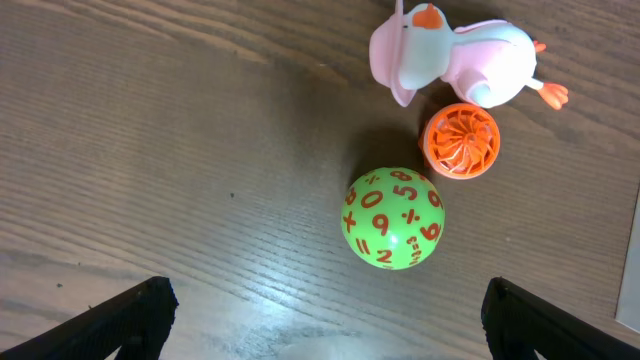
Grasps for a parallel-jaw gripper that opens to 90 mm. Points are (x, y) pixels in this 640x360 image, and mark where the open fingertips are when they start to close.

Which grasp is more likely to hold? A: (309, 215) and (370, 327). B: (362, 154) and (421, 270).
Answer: B

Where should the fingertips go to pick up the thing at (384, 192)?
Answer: [[348, 265], [430, 162]]

